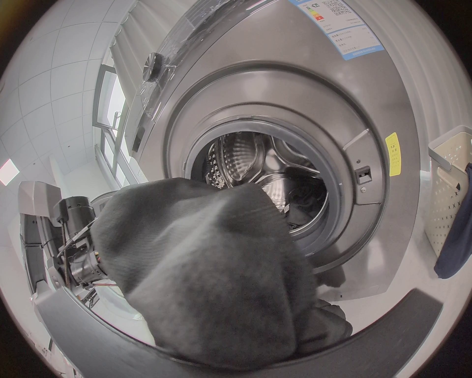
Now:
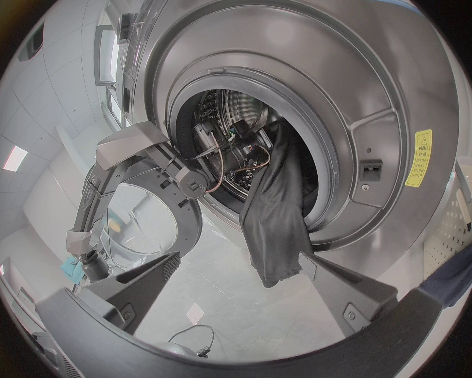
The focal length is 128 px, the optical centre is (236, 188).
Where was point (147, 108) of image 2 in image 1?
[162, 149]
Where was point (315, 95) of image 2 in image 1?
[317, 132]
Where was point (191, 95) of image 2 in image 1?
[217, 137]
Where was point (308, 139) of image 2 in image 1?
[317, 163]
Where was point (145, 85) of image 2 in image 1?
[166, 127]
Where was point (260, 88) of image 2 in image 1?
[280, 130]
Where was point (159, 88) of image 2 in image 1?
[180, 131]
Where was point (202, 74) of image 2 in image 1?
[230, 120]
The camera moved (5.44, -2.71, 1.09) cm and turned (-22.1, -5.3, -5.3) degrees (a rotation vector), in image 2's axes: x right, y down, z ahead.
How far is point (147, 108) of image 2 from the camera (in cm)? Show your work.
Match in image 1: (162, 149)
Lens distortion: too large to triangulate
Depth by eye: about 20.3 cm
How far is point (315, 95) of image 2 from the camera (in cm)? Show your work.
Match in image 1: (317, 132)
Lens distortion: too large to triangulate
Depth by eye: about 7.8 cm
